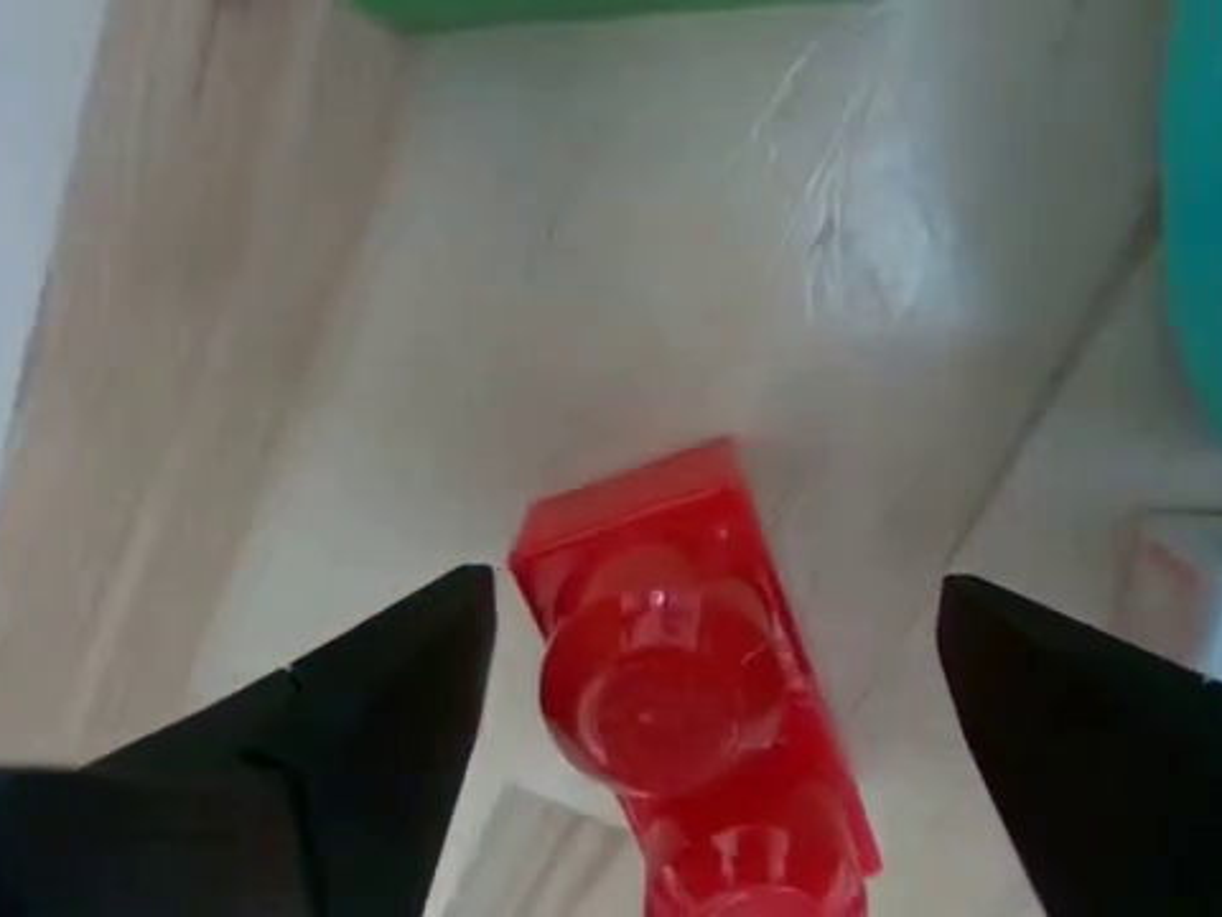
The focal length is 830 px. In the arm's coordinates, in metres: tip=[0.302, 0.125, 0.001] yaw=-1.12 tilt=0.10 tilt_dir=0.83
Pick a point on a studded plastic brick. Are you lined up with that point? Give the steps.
Studded plastic brick: at (678, 676)
Spot straight below the gripper: (721, 601)
Error right in the image ≈ -0.005 m
Error up in the image ≈ -0.002 m
Image right, in the arm's axes = (cos(yaw), sin(yaw)) = (cos(-1.12), sin(-1.12)) = (0.436, -0.900)
Image up, in the arm's axes = (-sin(yaw), cos(yaw)) = (0.900, 0.436)
Move = error right × image right + error up × image up = -0.005 × (0.436, -0.900) + (-0.002) × (0.900, 0.436) = (-0.004, 0.004) m
Target = tip + move = (0.302, 0.125) + (-0.004, 0.004) = (0.298, 0.129) m
Length of the move = √((-0.004)² + 0.004²) = 0.006 m
Lined up (within 0.02 m)? 0.006 < 0.02, so yes
